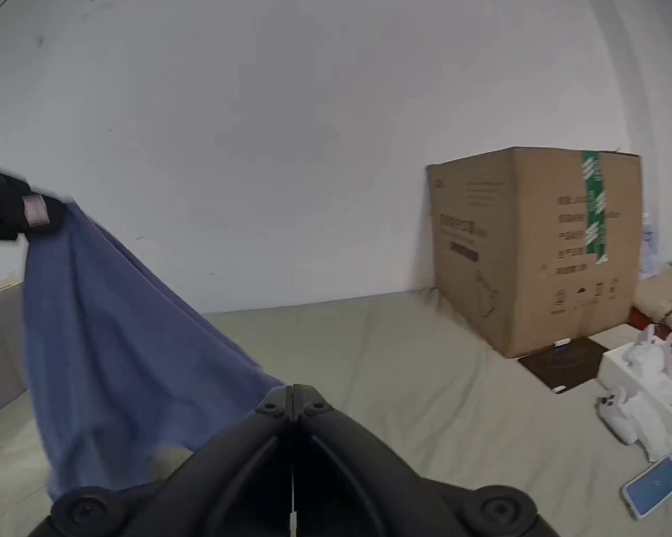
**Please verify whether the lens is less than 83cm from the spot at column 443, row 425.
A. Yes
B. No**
A

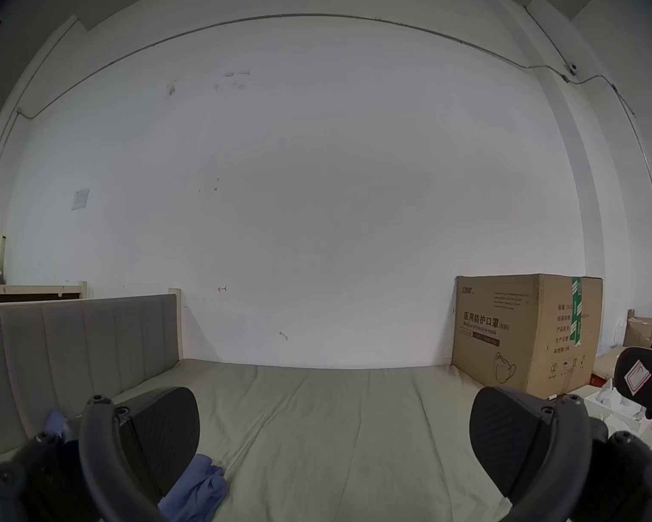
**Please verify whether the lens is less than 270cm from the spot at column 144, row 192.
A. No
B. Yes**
B

